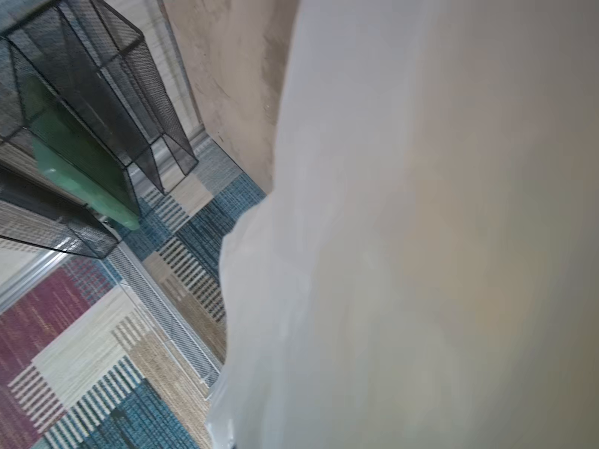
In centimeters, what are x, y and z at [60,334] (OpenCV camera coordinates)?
(-57.6, 24.6, 56.2)

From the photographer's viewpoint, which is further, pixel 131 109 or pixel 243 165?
pixel 243 165

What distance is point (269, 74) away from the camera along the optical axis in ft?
1.06

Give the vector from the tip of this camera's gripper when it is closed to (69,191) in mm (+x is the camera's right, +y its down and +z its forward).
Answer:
(-319, -94, 237)

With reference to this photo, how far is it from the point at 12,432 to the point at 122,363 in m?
0.24

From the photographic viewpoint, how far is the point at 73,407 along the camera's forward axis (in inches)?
21.07

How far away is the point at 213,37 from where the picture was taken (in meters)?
0.36

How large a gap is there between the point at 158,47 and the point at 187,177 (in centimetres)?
32.1

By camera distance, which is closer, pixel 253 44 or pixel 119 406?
pixel 253 44

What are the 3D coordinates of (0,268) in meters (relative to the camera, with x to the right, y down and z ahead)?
(-0.661, 0.092, 0.506)

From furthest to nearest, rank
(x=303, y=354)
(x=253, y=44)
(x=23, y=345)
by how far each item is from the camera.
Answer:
(x=23, y=345), (x=253, y=44), (x=303, y=354)

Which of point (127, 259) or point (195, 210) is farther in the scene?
point (195, 210)

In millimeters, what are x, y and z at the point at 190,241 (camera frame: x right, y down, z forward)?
(-298, 44, 666)

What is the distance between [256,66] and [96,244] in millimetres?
481

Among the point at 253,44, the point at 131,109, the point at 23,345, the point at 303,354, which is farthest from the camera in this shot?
the point at 23,345

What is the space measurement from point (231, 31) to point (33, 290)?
2.409 ft

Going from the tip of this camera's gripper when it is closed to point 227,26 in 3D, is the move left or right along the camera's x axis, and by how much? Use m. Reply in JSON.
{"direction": "left", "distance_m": 0.087}

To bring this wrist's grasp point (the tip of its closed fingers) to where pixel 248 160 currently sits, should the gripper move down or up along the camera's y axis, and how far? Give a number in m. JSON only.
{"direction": "up", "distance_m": 0.194}

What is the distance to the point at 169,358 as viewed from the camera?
592mm

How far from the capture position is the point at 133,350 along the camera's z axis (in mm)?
583

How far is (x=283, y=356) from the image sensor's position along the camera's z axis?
16.6 cm

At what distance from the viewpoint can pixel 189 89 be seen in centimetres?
55.3

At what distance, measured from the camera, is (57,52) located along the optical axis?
34.0cm

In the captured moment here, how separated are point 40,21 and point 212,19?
229 millimetres

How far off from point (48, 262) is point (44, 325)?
140 millimetres

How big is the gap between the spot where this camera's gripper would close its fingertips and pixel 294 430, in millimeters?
35

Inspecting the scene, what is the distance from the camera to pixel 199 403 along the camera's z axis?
582mm
